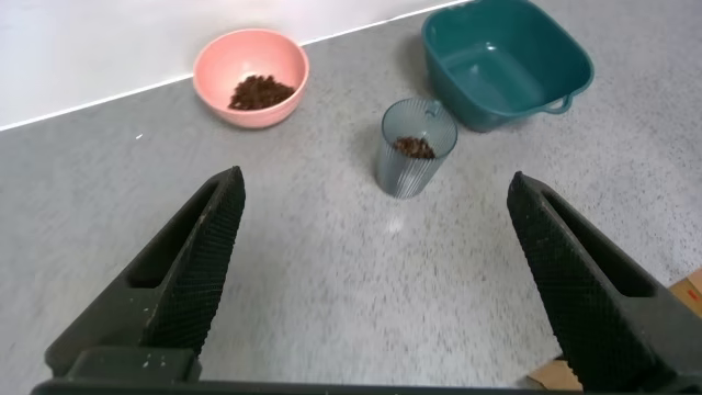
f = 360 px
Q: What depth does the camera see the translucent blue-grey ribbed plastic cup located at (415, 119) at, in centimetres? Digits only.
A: 41.7
